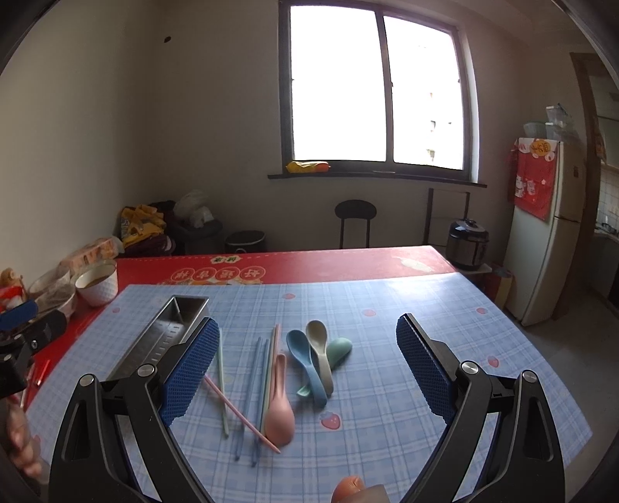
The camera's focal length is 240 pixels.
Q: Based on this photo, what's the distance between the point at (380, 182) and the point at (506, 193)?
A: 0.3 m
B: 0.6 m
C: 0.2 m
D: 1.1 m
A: D
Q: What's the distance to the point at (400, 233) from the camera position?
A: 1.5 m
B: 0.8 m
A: A
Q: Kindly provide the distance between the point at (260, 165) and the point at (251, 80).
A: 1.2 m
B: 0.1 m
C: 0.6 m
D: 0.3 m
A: C
